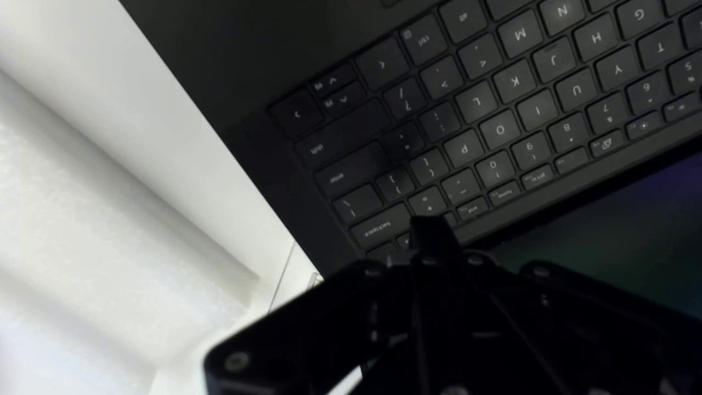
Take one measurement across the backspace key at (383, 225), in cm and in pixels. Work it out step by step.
Real size: about 3.1 cm
Opposite edges: (356, 240), (408, 213)
Size in the image = sqrt((408 - 356)^2 + (240 - 213)^2) = 59 px
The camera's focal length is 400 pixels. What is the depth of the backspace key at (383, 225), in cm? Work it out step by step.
Depth = focal length * real size / size in the image = 400 * 3.1 / 59 = 21.0 cm
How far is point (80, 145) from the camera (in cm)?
19.0
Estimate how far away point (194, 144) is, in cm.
19.1
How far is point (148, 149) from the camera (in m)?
0.193
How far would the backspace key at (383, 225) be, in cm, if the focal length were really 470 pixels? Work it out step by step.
Depth = focal length * real size / size in the image = 470 * 3.1 / 59 = 24.7 cm
